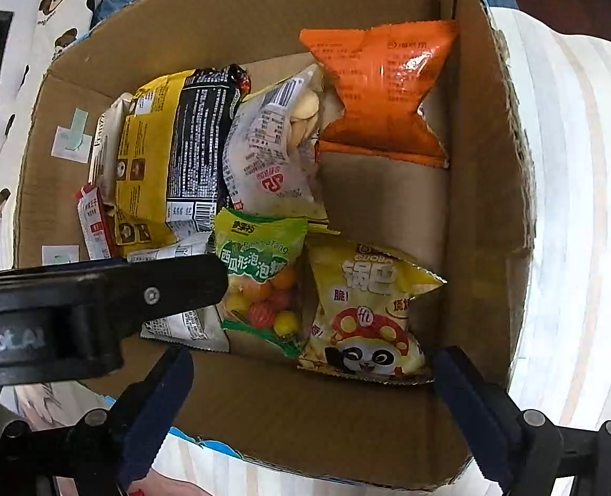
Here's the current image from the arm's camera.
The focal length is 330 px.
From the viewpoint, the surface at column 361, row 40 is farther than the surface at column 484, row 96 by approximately 36 mm.
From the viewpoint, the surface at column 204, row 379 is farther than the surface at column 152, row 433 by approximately 101 mm.
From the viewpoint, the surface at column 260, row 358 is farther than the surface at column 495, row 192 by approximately 111 mm.
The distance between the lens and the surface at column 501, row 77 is 86 mm.
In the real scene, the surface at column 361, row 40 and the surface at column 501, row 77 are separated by 83 mm, point to point.
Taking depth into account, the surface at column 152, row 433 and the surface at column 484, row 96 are 165 mm apart.
